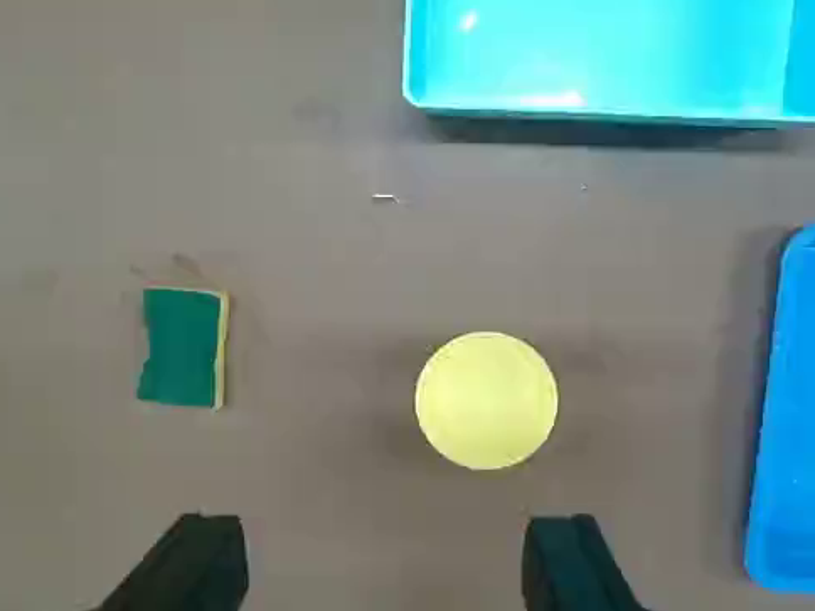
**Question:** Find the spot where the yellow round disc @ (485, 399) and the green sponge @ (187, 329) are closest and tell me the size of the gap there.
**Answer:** 17.6 centimeters

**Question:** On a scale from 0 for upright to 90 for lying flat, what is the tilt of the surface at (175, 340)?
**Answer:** 88 deg

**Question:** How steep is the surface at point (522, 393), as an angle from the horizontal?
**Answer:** 5 deg

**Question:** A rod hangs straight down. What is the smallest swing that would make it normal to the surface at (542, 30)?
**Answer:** 0 deg

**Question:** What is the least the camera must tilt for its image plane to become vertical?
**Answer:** 81 deg

